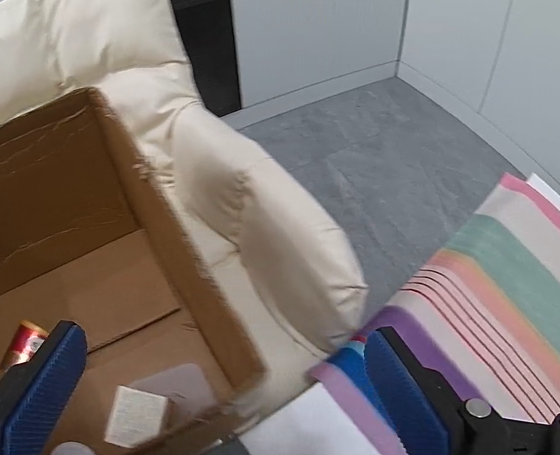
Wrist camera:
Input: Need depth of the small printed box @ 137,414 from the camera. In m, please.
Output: 0.25
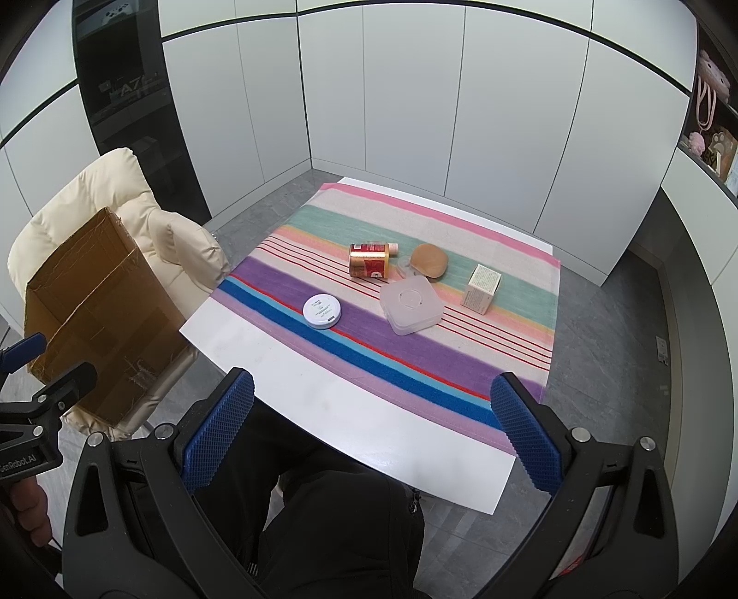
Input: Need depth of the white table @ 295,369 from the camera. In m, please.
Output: 0.37
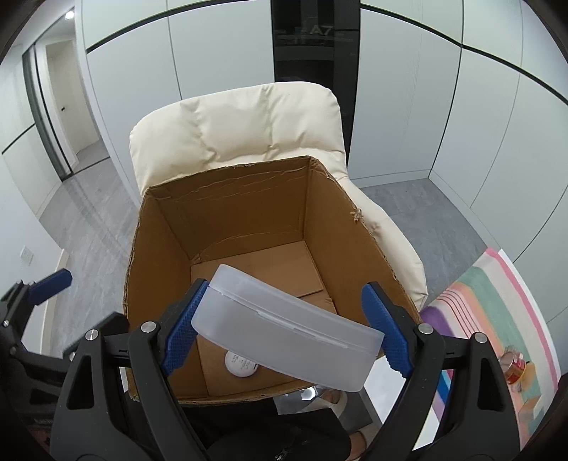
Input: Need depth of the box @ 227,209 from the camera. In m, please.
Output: 0.37
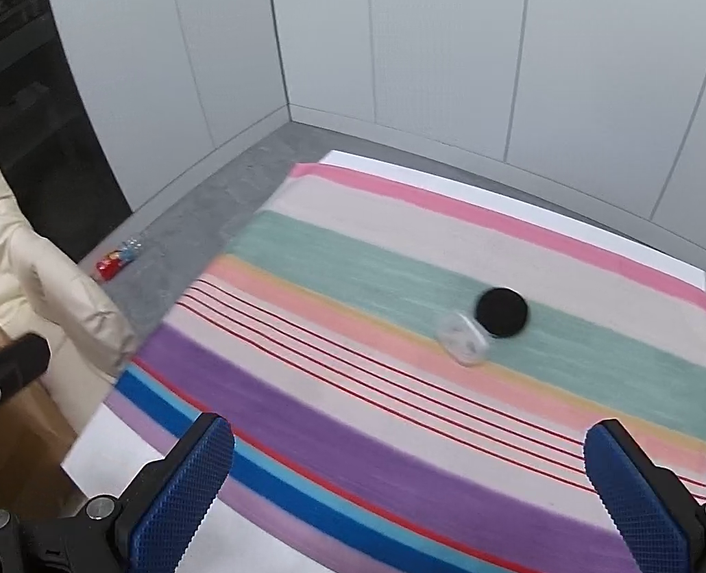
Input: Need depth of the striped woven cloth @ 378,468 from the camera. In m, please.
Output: 0.31
